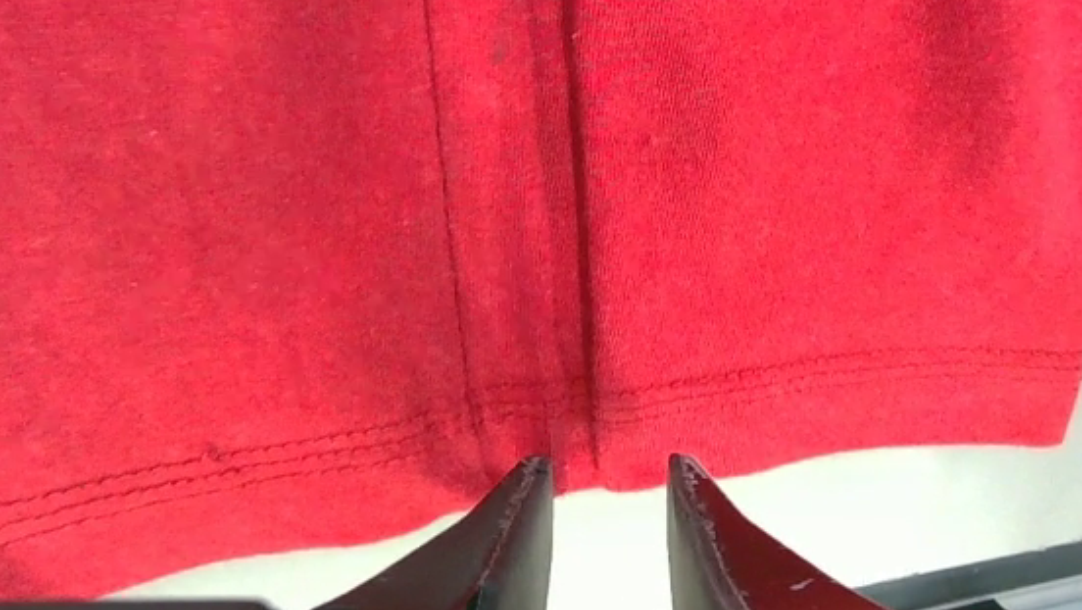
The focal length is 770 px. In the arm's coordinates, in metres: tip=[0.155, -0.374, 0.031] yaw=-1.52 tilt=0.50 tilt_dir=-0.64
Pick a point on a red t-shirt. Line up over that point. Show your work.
Red t-shirt: pixel (749, 159)
Spot straight below the gripper: (592, 448)
Offset right in the image ≈ 0.031 m
Offset up in the image ≈ 0.056 m
Image right, in the arm's axes = (cos(yaw), sin(yaw)) = (cos(-1.52), sin(-1.52)) = (0.051, -0.999)
Image up, in the arm's axes = (-sin(yaw), cos(yaw)) = (0.999, 0.051)
Move = offset right × image right + offset up × image up = 0.031 × (0.051, -0.999) + 0.056 × (0.999, 0.051) = (0.058, -0.028) m
Target = tip + move = (0.155, -0.374) + (0.058, -0.028) = (0.213, -0.402) m
Distance to move = √(0.058² + (-0.028)²) = 0.064 m
Lined up to begin with (within 0.02 m)? 0.064 ≥ 0.02, so no
